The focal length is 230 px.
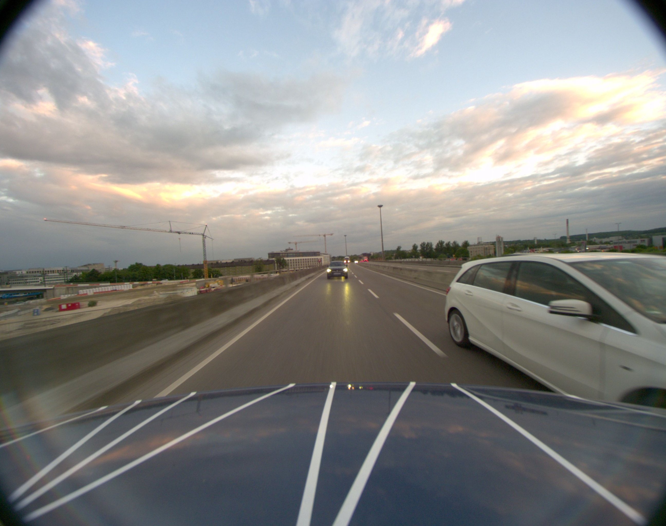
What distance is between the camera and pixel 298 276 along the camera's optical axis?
19620 millimetres

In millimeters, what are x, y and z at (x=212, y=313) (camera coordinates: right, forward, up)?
(-3230, 6215, -1282)

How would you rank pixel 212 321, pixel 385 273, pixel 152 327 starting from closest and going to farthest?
pixel 152 327 → pixel 212 321 → pixel 385 273

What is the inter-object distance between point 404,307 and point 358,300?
2.34 meters

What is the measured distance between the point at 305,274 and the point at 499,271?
2030cm

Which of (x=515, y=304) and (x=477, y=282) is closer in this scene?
(x=477, y=282)

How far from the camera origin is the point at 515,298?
13.1 feet

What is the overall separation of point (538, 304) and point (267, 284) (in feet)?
33.1

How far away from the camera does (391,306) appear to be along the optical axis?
8.52 meters

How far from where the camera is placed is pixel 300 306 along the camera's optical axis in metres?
9.10

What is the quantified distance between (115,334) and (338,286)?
488 inches

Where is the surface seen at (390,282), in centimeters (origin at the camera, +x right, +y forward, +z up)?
(401, 1683, -124)

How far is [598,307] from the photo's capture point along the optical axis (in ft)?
9.73

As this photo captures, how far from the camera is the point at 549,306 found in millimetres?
3219

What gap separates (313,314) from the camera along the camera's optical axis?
298 inches

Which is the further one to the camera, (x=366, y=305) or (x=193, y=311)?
(x=366, y=305)

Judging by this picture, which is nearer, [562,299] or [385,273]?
[562,299]

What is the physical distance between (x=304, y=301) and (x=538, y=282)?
7.88 m

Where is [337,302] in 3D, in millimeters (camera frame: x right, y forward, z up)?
(132, 9654, -1526)

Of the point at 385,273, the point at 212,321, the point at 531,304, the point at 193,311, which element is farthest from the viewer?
the point at 385,273

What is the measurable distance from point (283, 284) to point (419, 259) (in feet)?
123

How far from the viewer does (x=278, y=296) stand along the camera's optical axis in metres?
10.6

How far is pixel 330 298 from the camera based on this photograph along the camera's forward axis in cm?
1079
